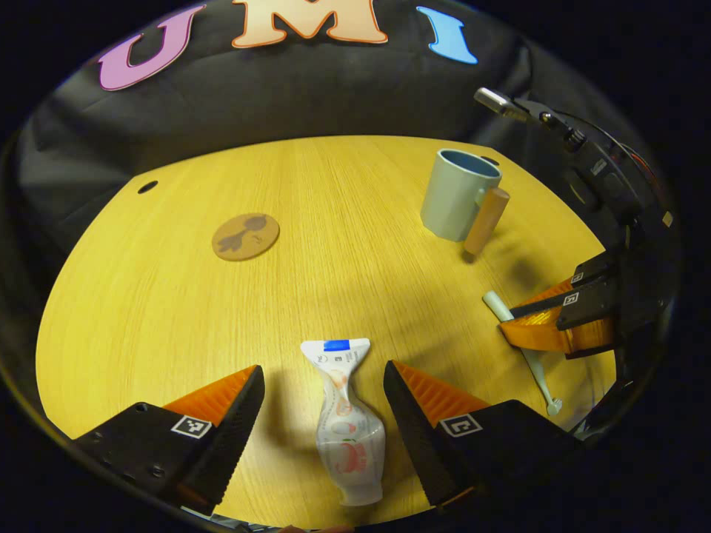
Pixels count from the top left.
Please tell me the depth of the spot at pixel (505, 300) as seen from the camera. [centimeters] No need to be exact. 19 cm
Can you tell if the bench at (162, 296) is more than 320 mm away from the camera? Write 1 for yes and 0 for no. 0
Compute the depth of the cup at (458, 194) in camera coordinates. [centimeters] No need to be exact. 20 cm
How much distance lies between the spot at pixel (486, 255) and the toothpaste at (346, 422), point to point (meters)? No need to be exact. 0.22 m
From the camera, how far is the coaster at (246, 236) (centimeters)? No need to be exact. 22 cm
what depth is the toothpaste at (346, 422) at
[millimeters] 109 mm
